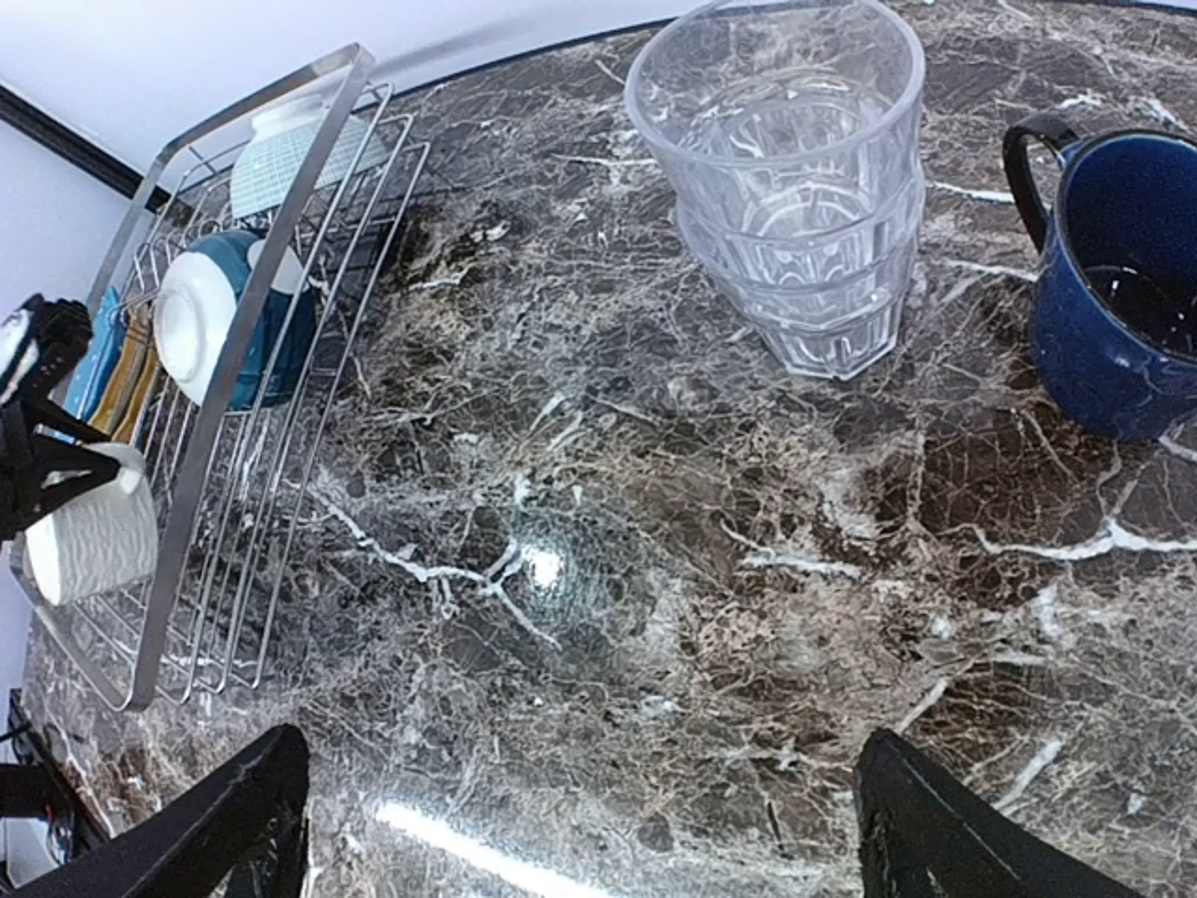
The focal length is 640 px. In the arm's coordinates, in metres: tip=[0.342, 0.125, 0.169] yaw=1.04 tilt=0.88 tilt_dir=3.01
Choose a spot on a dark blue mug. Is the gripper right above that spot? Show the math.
Dark blue mug: pixel (1115, 290)
Where the gripper would land: (761, 709)
Gap right in the picture ≈ 0.174 m
Gap up in the picture ≈ 0.145 m
Picture right, in the arm's axes = (cos(yaw), sin(yaw)) = (cos(1.04), sin(1.04)) = (0.506, 0.862)
Picture up, in the arm's axes = (-sin(yaw), cos(yaw)) = (-0.862, 0.506)
Move = gap right × picture right + gap up × picture up = 0.174 × (0.506, 0.862) + 0.145 × (-0.862, 0.506) = (-0.037, 0.223) m
Goal = tip + move = (0.342, 0.125) + (-0.037, 0.223) = (0.305, 0.348) m
Length of the move = √((-0.037)² + 0.223²) = 0.226 m
Lined up (within 0.02 m)? 0.226 ≥ 0.02, so no
